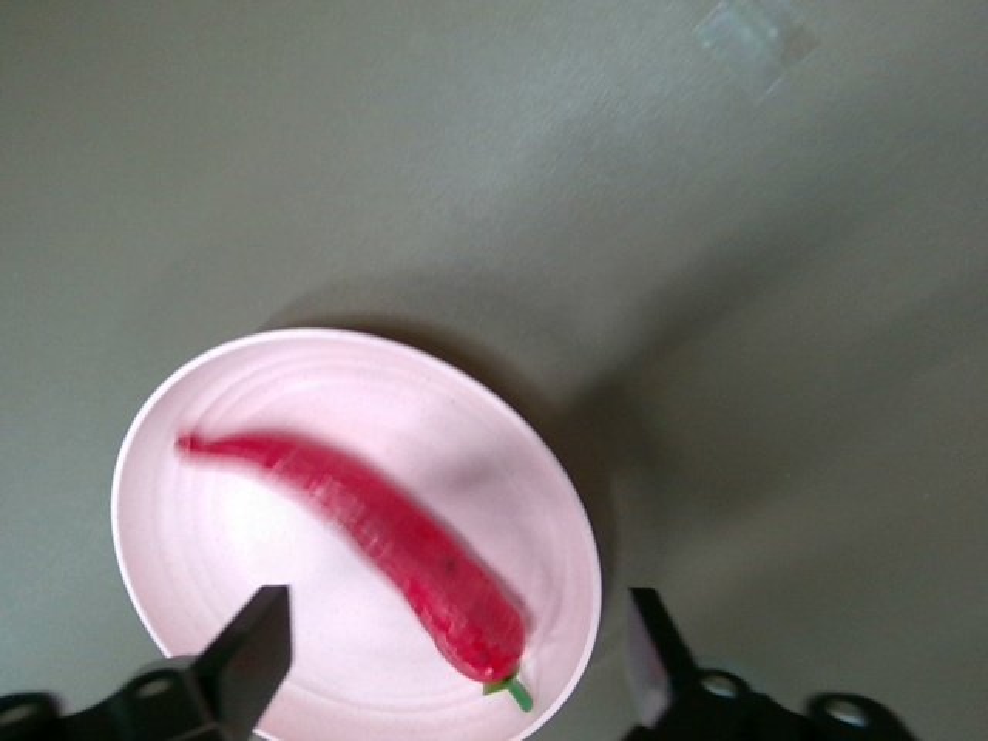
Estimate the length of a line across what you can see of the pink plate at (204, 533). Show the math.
Physical span ≈ 18.9 cm
Edges: (115, 534), (592, 534)
Span in the image = 592 - 115 = 477 px
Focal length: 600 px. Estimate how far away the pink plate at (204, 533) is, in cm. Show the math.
Distance = focal length · physical span / span in the image = 600 · 18.9 / 477 = 23.8 cm
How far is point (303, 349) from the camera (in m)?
0.218
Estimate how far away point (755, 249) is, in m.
0.196
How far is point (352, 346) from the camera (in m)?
0.214
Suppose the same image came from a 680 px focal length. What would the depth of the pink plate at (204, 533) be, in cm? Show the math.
Distance = focal length · physical span / span in the image = 680 · 18.9 / 477 = 26.9 cm
